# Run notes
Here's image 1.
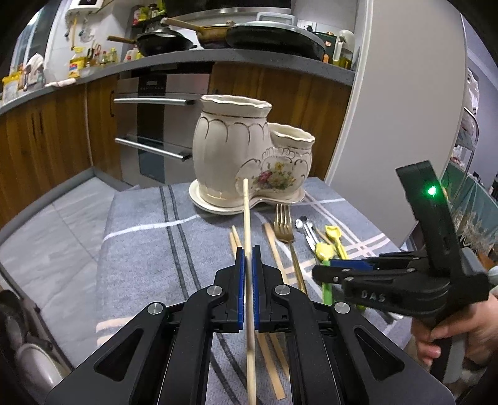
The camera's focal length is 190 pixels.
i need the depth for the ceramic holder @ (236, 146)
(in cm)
About 19.5cm.
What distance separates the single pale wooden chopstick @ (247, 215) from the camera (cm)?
Approximately 16.1cm.
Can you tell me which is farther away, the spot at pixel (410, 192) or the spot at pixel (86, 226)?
The spot at pixel (86, 226) is further away.
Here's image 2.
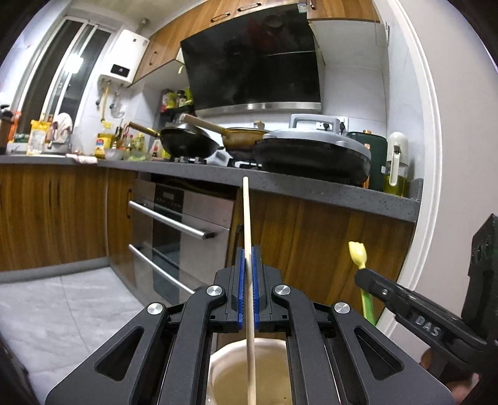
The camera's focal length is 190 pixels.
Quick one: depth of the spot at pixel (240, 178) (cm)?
That's 46.1cm.
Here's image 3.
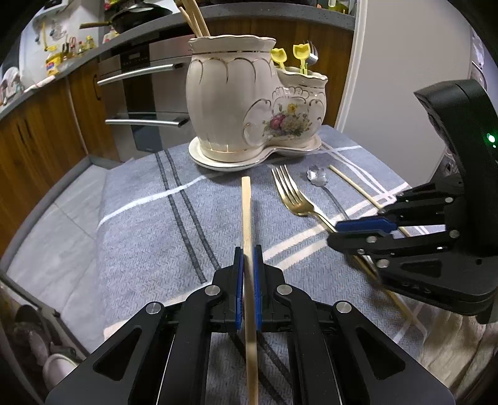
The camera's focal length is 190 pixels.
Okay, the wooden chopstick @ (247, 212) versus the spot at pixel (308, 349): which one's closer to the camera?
That would be the spot at pixel (308, 349).
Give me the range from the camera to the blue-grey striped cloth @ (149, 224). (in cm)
Roughly 16.3cm from the viewpoint.
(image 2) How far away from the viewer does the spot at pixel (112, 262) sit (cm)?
I'd say 106.0cm.
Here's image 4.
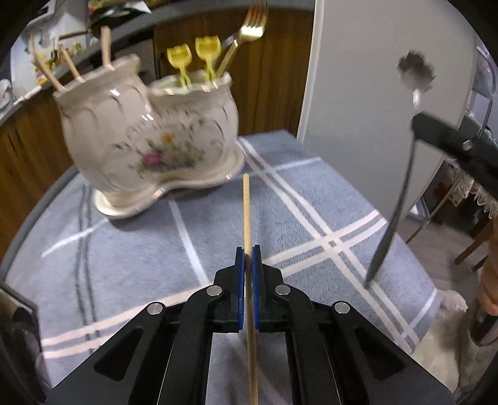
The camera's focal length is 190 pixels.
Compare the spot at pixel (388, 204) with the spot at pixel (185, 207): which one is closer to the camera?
The closer one is the spot at pixel (185, 207).
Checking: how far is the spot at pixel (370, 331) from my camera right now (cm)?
4.8cm from the camera.
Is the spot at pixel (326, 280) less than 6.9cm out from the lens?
No
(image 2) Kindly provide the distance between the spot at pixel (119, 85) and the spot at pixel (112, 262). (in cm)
156.0cm or so.
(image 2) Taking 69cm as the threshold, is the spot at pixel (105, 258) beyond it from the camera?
Yes
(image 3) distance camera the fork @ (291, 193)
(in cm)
Approximately 20.4cm.
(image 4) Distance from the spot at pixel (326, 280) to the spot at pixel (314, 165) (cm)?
Straight line: 16.6cm.
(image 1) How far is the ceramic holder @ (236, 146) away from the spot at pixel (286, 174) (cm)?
Estimated: 8.7cm.
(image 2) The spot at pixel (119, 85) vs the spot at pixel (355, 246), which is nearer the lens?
That would be the spot at pixel (355, 246).
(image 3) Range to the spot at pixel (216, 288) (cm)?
The camera is 7.9cm from the spot at pixel (216, 288).
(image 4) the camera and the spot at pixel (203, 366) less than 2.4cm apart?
No
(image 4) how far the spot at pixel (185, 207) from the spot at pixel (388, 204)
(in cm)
I get 39.4cm.
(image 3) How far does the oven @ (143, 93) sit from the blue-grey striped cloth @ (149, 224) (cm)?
About 69.3cm, straight-line.
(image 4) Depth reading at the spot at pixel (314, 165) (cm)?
The depth is 25.7cm.
